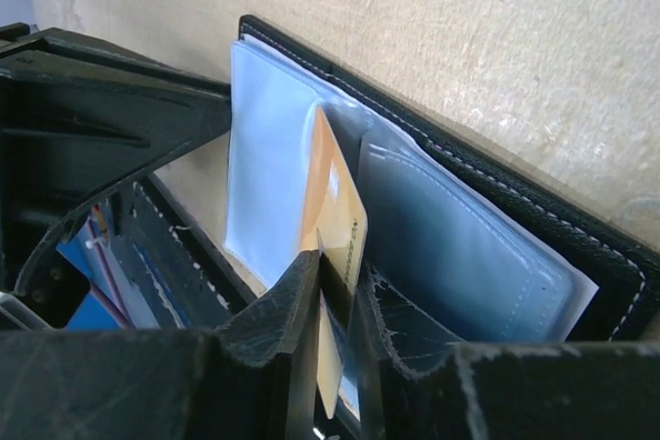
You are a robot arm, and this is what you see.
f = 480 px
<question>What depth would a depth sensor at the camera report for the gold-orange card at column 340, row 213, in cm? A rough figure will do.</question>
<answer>12</answer>
